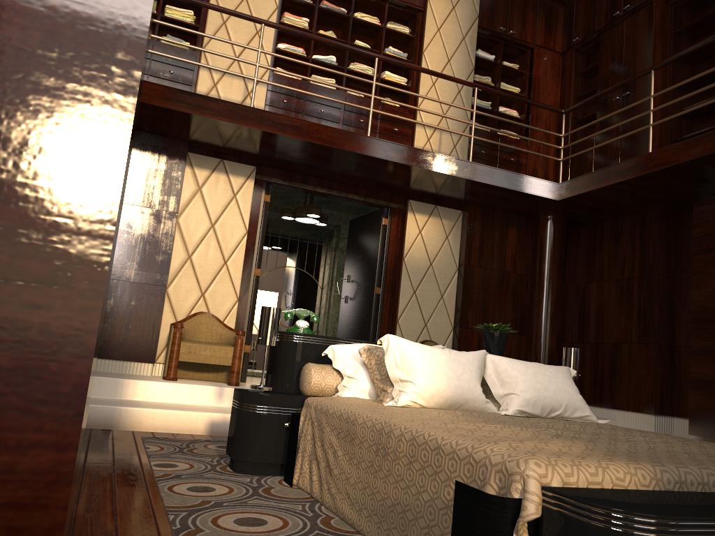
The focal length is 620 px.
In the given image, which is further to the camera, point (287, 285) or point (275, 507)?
point (287, 285)

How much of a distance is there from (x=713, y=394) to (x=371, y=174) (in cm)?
317

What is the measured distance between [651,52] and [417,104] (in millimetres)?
2188

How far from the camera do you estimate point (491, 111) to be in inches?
260

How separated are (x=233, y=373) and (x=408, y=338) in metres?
1.81

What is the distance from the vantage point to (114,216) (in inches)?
24.4

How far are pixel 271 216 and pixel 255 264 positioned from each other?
1790 millimetres

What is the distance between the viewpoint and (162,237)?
16.3 feet

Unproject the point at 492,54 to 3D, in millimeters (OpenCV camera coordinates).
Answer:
(1495, -2368, 6852)

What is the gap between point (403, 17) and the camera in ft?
21.2

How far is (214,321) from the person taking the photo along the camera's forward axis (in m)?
5.01

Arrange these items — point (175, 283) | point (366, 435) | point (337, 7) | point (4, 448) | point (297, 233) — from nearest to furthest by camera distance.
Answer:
1. point (4, 448)
2. point (366, 435)
3. point (175, 283)
4. point (337, 7)
5. point (297, 233)

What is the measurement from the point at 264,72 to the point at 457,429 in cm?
451

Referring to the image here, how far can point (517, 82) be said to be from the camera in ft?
22.8

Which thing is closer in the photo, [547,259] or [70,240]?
[70,240]

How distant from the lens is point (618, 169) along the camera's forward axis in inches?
198

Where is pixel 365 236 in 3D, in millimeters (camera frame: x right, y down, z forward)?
(81, -315, 6281)

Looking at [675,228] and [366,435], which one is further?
[675,228]

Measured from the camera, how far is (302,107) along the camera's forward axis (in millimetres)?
5701

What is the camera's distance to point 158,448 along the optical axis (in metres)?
3.17

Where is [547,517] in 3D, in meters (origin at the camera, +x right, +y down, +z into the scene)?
(0.39, 0.51, 1.26)

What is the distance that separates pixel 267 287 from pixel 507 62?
3.78 metres

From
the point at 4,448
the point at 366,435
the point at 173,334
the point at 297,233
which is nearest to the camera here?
the point at 4,448
